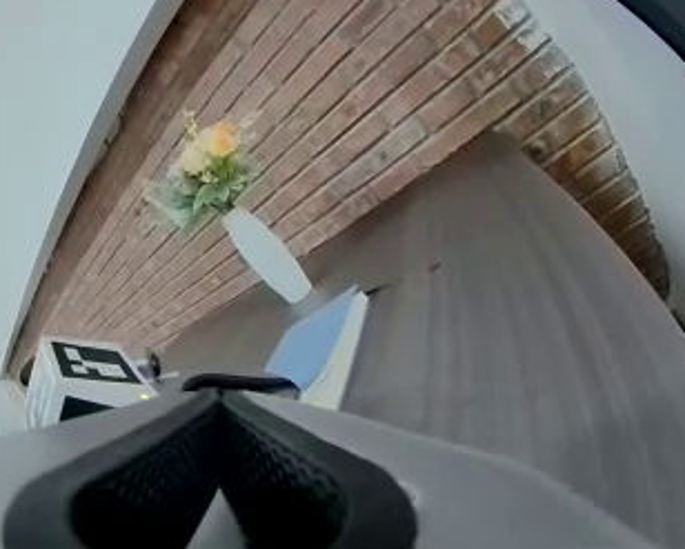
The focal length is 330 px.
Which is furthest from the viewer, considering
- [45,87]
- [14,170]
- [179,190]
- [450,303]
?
[14,170]

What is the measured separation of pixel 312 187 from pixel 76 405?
726 mm

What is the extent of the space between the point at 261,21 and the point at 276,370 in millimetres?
704

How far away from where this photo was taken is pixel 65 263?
4.030ft

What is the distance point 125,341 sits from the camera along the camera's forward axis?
4.551 feet

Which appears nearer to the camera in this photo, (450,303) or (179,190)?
(450,303)

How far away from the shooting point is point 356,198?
0.791 meters

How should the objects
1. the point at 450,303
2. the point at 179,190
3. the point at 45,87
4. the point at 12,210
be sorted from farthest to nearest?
the point at 12,210
the point at 45,87
the point at 179,190
the point at 450,303

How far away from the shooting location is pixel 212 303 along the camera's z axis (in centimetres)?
108.5

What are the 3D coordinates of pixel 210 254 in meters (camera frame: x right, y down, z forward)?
(-0.400, -0.057, 0.976)

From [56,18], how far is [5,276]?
5.143 ft

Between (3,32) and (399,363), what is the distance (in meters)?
1.383

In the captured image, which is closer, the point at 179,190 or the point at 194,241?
the point at 179,190

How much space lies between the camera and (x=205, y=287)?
3.470ft

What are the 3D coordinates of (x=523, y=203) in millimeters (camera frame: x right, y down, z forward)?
(206, -73, 380)

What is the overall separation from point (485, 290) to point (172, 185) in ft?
1.646

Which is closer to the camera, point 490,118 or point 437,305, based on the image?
point 437,305

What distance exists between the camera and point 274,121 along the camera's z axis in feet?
2.388

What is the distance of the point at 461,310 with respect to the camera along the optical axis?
32.2cm

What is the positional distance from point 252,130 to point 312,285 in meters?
0.409

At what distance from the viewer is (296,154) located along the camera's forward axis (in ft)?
2.501

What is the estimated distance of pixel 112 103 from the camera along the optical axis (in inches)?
26.33

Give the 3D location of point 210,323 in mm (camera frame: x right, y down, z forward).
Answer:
(-398, 160, 986)
